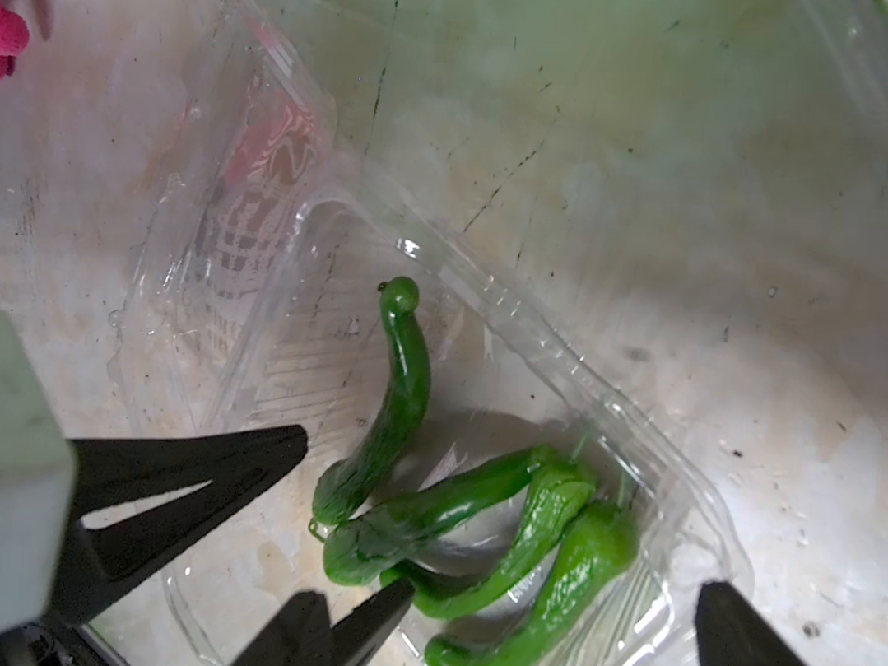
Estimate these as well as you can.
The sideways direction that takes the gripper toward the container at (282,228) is left.
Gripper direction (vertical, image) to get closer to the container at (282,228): up.
